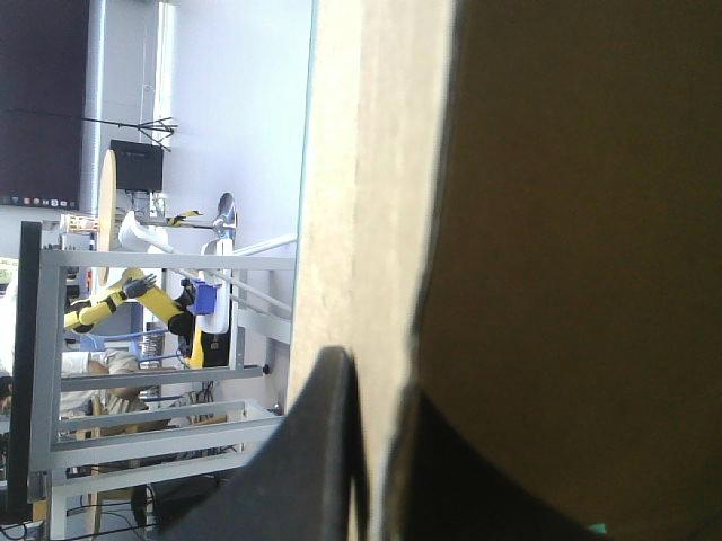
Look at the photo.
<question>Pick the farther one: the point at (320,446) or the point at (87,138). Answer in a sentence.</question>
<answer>I think the point at (87,138).</answer>
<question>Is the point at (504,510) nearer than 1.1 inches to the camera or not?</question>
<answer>nope</answer>
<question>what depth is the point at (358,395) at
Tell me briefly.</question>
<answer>About 3.9 inches.</answer>
